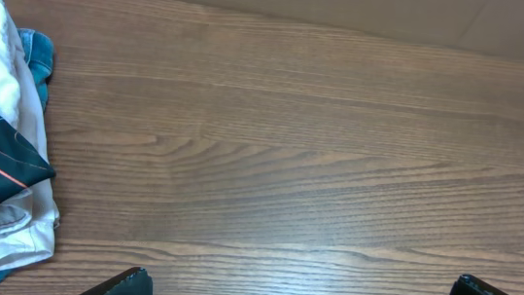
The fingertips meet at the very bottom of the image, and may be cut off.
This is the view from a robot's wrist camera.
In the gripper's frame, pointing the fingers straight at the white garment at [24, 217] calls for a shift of 22.0cm left and 6.7cm down.
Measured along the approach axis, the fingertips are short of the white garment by 13.6cm.
